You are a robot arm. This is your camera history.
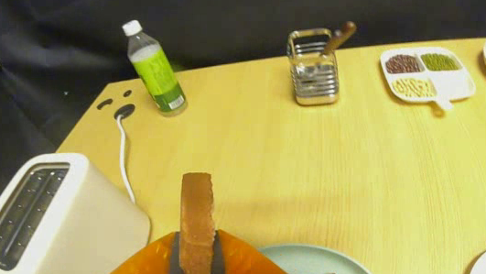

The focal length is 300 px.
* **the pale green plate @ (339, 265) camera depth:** 10 inches
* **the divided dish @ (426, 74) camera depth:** 17 inches
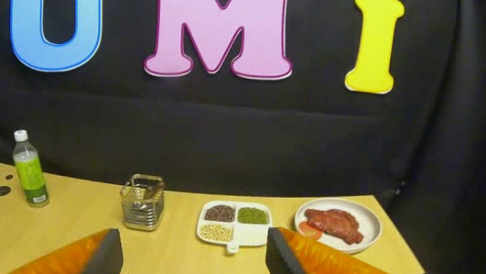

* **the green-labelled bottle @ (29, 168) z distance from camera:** 22 inches
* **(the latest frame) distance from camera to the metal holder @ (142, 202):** 22 inches
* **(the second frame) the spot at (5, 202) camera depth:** 23 inches
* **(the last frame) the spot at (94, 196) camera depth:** 27 inches
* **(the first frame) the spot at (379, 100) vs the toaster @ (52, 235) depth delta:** 11 inches
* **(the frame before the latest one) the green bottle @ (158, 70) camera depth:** 20 inches
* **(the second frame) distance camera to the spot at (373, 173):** 35 inches
